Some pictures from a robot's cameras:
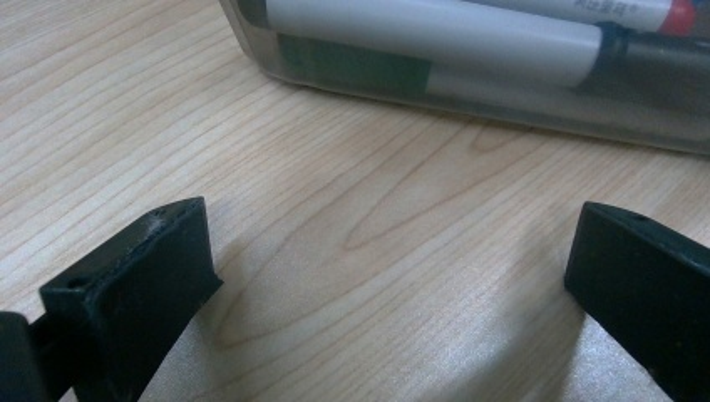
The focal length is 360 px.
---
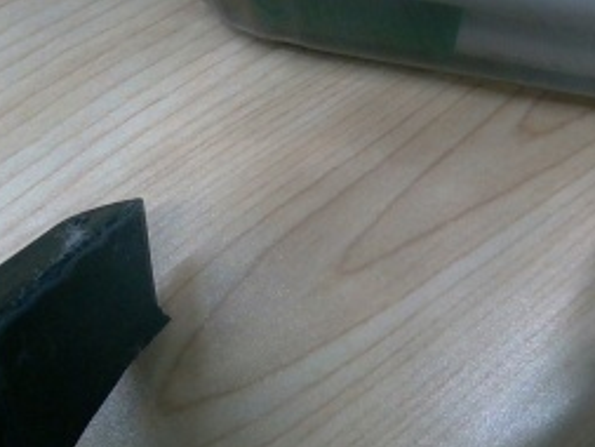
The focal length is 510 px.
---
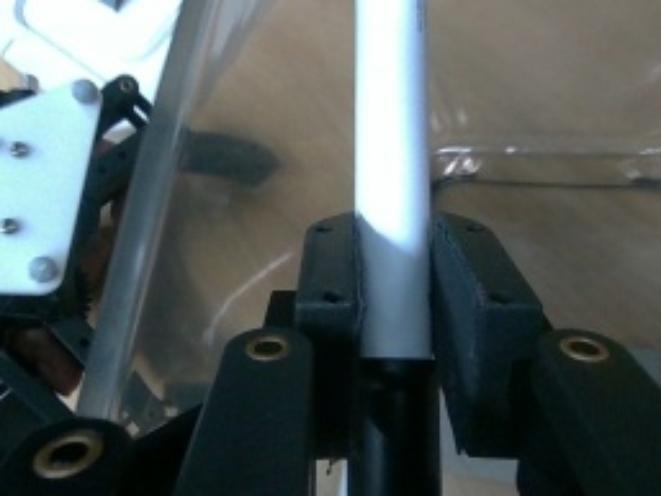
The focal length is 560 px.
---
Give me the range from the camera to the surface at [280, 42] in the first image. 102 mm
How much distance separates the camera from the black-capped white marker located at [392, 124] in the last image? 111 mm
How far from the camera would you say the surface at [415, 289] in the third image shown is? 99 mm
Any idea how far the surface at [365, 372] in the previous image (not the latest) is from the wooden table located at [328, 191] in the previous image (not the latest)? 38 mm
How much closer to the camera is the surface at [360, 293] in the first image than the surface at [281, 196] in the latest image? 159 mm
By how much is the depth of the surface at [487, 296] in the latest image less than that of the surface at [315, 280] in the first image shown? 22 mm
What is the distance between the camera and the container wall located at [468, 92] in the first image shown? 105 mm
